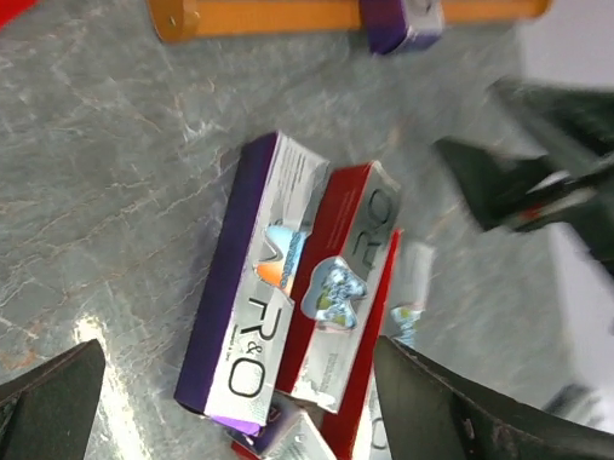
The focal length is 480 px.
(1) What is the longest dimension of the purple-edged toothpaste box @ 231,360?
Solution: 0.187 m
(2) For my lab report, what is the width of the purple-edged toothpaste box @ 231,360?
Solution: 0.055 m
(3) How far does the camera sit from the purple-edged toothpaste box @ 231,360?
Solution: 0.290 m
